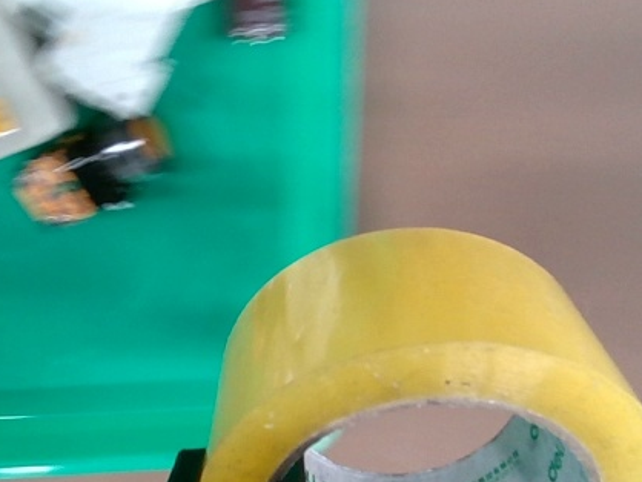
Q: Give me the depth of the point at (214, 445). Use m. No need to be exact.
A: 0.13 m
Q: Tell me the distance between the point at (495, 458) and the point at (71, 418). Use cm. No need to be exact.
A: 28 cm
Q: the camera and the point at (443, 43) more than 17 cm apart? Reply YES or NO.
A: YES
